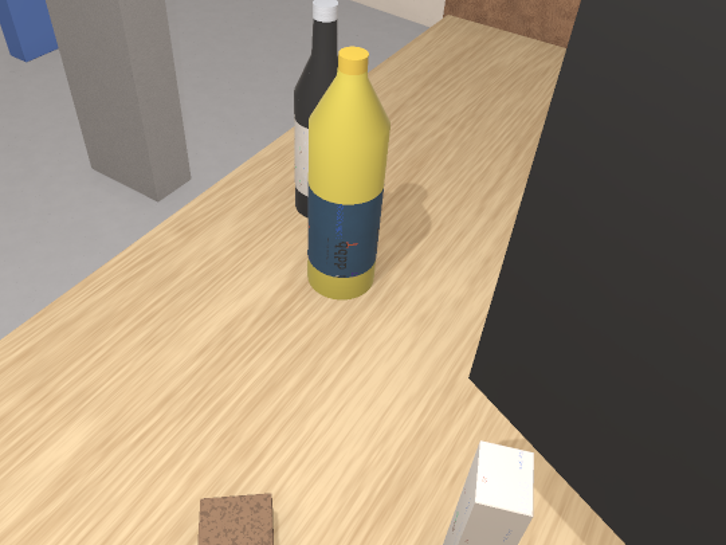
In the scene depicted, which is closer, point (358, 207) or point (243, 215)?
point (358, 207)

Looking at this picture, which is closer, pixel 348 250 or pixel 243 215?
pixel 348 250

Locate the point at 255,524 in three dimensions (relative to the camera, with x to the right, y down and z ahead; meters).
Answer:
(-0.095, 0.221, 0.564)

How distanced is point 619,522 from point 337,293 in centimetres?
41.9

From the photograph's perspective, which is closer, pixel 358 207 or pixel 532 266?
pixel 532 266

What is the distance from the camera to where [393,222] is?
3.040 ft

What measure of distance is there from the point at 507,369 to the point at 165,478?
0.350 m

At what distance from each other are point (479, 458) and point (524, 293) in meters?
0.123

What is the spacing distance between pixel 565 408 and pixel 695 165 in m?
0.223

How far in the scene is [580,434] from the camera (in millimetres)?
482

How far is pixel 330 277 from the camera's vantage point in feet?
2.574

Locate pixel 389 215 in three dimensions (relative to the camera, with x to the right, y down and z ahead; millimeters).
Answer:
(39, -84, 937)

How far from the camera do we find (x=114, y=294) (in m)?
0.791

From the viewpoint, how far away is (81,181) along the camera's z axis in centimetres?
243.4

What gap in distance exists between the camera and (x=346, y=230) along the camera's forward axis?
0.728m

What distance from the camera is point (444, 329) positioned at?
787 mm

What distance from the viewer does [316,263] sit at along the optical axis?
78.4 cm
